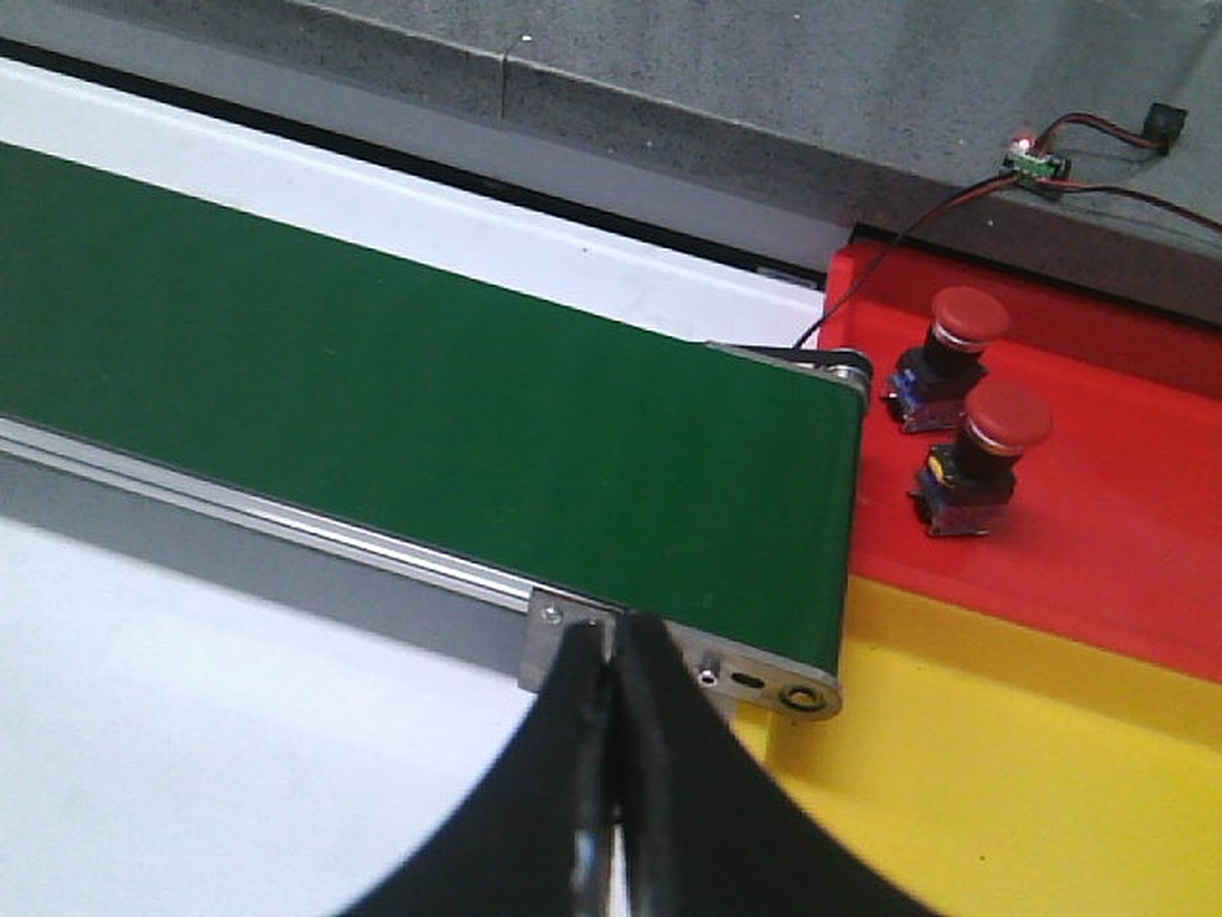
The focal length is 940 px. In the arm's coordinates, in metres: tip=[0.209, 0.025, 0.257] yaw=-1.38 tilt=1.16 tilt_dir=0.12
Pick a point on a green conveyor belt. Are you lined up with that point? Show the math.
Green conveyor belt: pixel (384, 383)
Going straight down, the gripper lands: below the picture
Gap right in the picture: about -0.072 m
Gap up in the picture: about 0.231 m
Picture right, in the arm's axes = (cos(yaw), sin(yaw)) = (cos(-1.38), sin(-1.38)) = (0.190, -0.982)
Picture up, in the arm's axes = (-sin(yaw), cos(yaw)) = (0.982, 0.190)
Move = gap right * picture right + gap up * picture up = -0.072 * (0.190, -0.982) + 0.231 * (0.982, 0.190) = (0.213, 0.115) m
New position = tip + move = (0.209, 0.025) + (0.213, 0.115) = (0.422, 0.140) m
Length of the move = sqrt(0.213^2 + 0.115^2) = 0.242 m
Lined up (within 0.02 m)? 0.242 >= 0.02, so no
